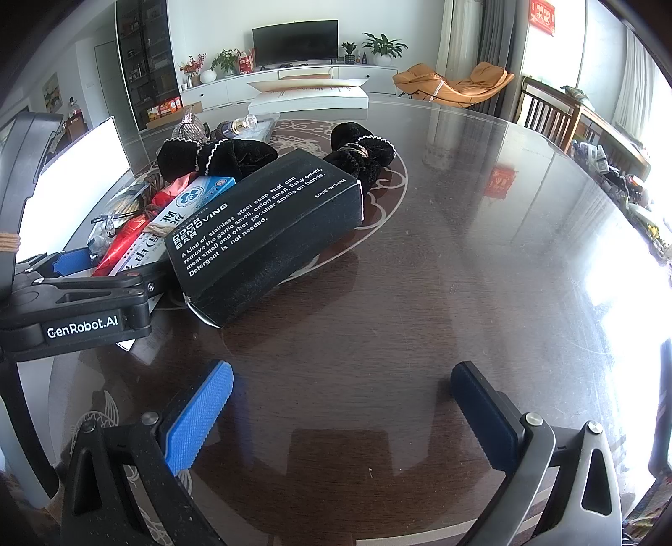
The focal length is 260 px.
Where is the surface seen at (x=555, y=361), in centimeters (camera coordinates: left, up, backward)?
(-13.2, -4.5, -11.2)

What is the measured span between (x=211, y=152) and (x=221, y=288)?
4.97 inches

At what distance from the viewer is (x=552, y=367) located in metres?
0.111

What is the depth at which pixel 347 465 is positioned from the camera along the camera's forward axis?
0.091 m

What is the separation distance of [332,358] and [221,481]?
81 millimetres

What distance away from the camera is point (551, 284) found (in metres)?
0.147

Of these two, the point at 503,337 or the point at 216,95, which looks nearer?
the point at 503,337

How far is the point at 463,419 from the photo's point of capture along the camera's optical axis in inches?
3.94

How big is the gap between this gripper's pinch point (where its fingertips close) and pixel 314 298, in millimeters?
36

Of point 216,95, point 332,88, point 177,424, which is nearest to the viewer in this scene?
point 177,424

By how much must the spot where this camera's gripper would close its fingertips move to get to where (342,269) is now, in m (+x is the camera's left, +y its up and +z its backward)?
(-0.001, 0.047, -0.023)

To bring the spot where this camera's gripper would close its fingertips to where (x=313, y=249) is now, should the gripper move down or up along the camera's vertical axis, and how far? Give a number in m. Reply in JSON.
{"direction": "up", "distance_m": 0.057}

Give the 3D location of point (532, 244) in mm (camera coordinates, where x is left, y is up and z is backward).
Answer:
(-162, 37, -171)

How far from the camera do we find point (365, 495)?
3.24 inches

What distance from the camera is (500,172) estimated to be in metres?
0.246

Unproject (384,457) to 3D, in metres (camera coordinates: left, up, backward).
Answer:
(-0.019, -0.072, -0.092)

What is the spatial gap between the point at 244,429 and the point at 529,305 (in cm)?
18.0

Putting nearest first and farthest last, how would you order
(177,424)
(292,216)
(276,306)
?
(177,424), (292,216), (276,306)

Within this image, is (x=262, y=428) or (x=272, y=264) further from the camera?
(x=272, y=264)

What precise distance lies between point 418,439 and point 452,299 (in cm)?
8.0

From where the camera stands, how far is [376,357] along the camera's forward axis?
12.0 cm

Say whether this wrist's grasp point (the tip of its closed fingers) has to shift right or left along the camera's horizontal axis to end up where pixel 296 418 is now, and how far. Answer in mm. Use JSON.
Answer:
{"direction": "left", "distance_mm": 20}

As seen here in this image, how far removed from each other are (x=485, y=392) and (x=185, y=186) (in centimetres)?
23.3

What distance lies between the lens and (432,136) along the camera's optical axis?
294 millimetres

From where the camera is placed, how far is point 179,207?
0.154 metres

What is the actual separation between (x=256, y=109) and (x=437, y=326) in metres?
0.440
